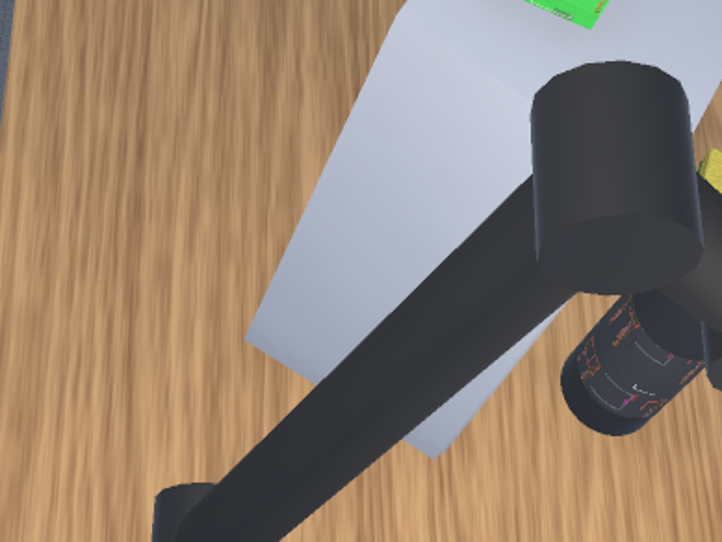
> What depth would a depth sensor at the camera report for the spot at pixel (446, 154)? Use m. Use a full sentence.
The spot at pixel (446, 154) is at a depth of 0.98 metres.
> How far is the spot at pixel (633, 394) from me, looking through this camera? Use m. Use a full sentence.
From the viewpoint of this photo, the spot at pixel (633, 394) is 1.26 metres away.
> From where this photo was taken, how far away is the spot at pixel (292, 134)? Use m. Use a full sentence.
In camera coordinates, the spot at pixel (292, 134) has a depth of 1.39 metres.
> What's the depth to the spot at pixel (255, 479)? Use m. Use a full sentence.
In camera coordinates, the spot at pixel (255, 479) has a depth of 0.91 metres.
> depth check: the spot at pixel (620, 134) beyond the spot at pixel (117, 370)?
no
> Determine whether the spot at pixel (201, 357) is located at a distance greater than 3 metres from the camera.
no
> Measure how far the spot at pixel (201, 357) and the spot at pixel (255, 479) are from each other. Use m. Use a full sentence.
The spot at pixel (255, 479) lies at a distance from the spot at pixel (201, 357) of about 0.37 metres.
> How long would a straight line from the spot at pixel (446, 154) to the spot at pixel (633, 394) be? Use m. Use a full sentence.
The direct distance between the spot at pixel (446, 154) and the spot at pixel (633, 394) works out to 0.37 metres.
